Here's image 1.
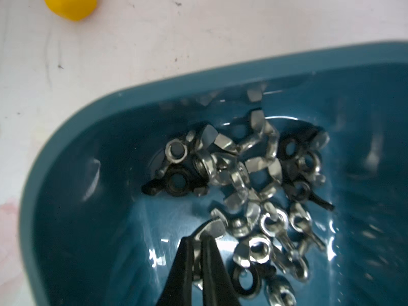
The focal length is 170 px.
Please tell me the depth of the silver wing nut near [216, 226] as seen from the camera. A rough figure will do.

Approx. 12cm.

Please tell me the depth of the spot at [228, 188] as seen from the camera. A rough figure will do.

Approx. 12cm.

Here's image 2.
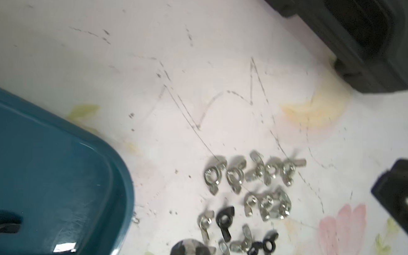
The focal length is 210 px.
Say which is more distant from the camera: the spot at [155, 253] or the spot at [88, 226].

The spot at [155, 253].

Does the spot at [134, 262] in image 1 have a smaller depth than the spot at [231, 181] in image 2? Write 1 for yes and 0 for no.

1

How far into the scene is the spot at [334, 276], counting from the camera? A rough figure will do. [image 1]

Approx. 13cm.

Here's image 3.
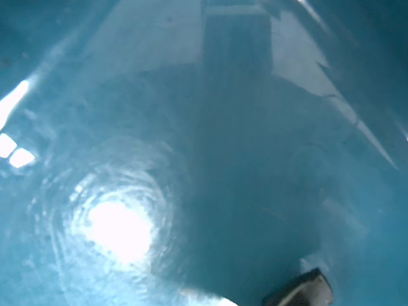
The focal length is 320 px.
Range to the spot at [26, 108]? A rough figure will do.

Approx. 9cm.

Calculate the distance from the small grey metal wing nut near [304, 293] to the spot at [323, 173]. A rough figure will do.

Approx. 4cm.

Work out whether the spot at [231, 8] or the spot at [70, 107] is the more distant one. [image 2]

The spot at [231, 8].

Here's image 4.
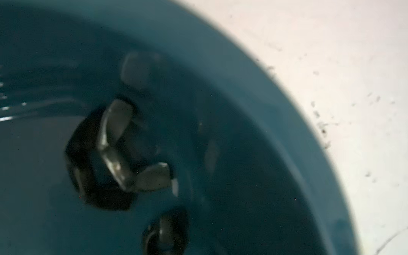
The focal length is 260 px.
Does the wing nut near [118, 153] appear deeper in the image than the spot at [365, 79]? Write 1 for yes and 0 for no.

0

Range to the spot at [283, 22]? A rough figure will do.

Approx. 10cm.

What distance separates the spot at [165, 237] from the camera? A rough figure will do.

Approx. 10cm.

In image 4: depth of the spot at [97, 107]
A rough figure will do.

Approx. 8cm.

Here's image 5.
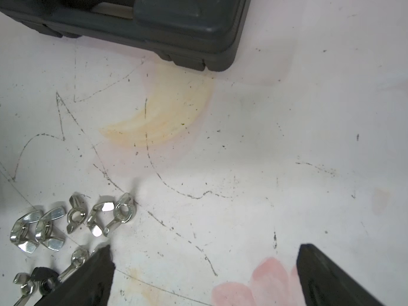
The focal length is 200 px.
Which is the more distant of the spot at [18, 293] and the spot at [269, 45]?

The spot at [18, 293].

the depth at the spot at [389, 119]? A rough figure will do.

Approx. 16cm.

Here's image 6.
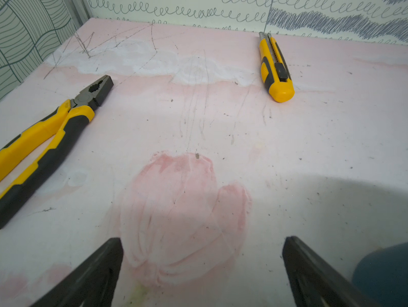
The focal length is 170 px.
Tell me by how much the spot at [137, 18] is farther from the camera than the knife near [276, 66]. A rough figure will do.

Approx. 13cm.

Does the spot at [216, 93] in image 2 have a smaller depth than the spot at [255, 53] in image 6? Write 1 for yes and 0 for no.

1

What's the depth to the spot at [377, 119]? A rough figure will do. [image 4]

Approx. 12cm.

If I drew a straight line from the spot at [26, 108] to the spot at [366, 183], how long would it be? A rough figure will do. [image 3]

Approx. 9cm.

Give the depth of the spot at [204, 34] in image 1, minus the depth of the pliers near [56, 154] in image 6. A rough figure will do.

-5cm.

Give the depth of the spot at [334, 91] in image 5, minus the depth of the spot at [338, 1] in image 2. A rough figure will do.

-9cm.

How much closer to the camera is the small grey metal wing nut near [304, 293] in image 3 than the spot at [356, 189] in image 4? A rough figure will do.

3cm.

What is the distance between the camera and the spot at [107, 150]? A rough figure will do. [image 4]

Approx. 8cm.

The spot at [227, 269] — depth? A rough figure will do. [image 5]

Approx. 18cm.

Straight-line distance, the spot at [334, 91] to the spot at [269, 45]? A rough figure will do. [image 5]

Approx. 7cm.

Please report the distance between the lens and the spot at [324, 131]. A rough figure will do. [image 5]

Approx. 17cm.

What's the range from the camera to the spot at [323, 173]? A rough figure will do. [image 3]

Approx. 9cm.

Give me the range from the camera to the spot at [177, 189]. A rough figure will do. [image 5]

Approx. 19cm.

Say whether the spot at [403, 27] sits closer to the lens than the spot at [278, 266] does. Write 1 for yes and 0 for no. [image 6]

0

